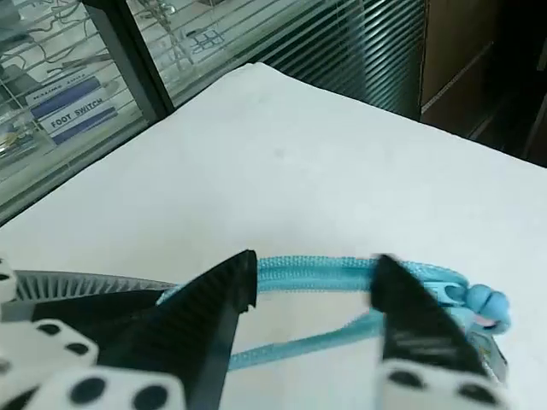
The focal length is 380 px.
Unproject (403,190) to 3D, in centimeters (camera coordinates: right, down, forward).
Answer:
(14.1, -1.8, 44.6)

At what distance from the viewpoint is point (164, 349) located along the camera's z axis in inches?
3.42

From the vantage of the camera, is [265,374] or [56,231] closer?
[265,374]

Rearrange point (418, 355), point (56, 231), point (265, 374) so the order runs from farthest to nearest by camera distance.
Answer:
1. point (56, 231)
2. point (265, 374)
3. point (418, 355)

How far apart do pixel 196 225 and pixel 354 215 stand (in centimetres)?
18.9

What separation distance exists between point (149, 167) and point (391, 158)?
337 millimetres

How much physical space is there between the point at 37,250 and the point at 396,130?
1.602ft

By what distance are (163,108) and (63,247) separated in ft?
0.96

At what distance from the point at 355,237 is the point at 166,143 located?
0.34 meters

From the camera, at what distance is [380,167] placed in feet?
1.56

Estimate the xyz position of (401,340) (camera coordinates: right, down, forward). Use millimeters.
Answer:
(28, 31, 89)

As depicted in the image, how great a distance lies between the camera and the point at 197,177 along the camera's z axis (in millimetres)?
525

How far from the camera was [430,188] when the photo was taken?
0.44 metres

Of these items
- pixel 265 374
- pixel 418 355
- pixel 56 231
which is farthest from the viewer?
pixel 56 231

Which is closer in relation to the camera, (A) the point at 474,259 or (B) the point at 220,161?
(A) the point at 474,259

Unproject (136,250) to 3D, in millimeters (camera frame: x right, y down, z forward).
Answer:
(-173, 54, 458)

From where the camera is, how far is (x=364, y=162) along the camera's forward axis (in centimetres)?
48.6

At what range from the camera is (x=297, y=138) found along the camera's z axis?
541 mm

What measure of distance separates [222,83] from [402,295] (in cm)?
63.1

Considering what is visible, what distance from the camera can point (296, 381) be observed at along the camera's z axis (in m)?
0.33

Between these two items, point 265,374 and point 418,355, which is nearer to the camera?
point 418,355

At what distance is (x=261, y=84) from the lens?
649mm

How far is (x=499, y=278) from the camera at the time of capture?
35.8 centimetres
